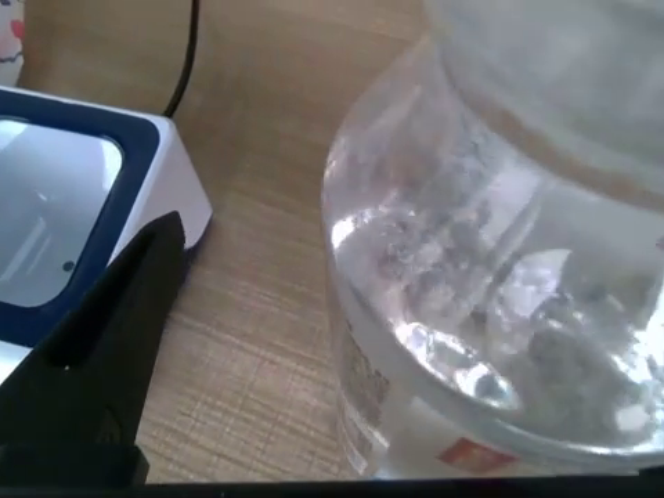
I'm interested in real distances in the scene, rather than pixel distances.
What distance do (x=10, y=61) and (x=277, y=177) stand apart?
176mm

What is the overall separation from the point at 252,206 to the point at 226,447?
0.117 m

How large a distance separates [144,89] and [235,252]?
0.128 m

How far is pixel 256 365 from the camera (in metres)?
0.200

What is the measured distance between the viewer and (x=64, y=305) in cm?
14.7

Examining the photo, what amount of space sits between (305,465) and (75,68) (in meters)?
0.268

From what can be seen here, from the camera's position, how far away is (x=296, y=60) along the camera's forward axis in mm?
284

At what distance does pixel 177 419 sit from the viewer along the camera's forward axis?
0.189 m

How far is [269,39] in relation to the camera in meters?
0.291

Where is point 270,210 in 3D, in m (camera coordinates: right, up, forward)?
(-0.033, 0.020, 0.236)

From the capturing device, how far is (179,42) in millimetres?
287

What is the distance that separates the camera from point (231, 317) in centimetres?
21.0

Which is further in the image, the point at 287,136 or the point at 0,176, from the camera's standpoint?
the point at 287,136

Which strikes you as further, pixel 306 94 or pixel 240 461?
pixel 306 94

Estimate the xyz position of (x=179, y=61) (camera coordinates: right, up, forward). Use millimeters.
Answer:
(-98, 120, 280)

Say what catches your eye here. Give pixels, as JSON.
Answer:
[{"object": "bottle", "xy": [531, 291]}]

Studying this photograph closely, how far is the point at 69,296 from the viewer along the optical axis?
148mm

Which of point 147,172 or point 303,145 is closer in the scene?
point 147,172
